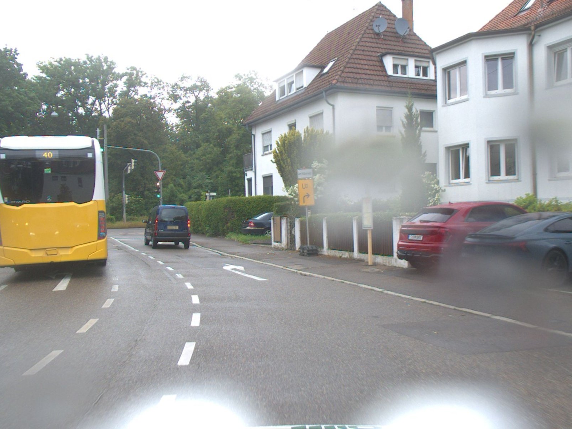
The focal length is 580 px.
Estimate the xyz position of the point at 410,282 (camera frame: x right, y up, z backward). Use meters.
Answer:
(2.71, -1.42, -12.52)

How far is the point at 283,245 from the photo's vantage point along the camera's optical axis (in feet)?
78.1

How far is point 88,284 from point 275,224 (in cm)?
1233

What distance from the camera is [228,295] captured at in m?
11.1

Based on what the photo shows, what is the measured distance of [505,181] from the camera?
21.3 m

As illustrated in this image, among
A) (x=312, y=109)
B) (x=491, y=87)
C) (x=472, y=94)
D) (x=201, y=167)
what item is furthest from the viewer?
(x=201, y=167)

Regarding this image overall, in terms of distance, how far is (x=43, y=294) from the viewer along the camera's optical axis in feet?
38.6

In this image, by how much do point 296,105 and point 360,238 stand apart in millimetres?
17664

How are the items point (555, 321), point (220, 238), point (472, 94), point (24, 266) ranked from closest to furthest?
point (555, 321), point (24, 266), point (472, 94), point (220, 238)

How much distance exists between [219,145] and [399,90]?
50.0 meters

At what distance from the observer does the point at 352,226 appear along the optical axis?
18281 mm

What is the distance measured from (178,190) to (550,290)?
57.8m

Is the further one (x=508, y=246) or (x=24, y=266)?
(x=24, y=266)

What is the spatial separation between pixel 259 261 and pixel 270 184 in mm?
20176

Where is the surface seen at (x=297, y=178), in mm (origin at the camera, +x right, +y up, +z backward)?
(394, 1191, -20050)

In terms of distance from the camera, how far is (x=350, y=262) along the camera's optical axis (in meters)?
17.4

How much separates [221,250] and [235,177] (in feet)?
142

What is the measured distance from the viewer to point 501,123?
21.3 meters

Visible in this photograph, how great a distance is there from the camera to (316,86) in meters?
32.8

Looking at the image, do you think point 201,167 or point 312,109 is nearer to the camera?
point 312,109

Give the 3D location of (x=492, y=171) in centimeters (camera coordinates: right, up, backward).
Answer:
(784, 156, -2172)

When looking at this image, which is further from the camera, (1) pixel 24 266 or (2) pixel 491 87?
(2) pixel 491 87

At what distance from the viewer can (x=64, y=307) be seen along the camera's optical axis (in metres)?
9.93
